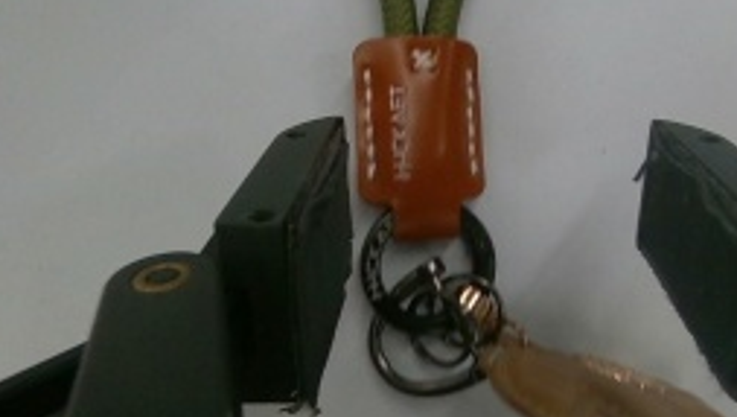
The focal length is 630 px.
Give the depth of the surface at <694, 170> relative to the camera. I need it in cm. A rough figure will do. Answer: 9 cm.
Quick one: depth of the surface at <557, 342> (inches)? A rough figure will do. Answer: 5 in.
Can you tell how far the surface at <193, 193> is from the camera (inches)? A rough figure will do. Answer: 5 in.
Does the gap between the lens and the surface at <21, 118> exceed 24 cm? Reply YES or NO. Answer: NO.
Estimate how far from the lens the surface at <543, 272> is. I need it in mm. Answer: 134 mm.
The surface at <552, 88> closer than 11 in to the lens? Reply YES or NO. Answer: YES.
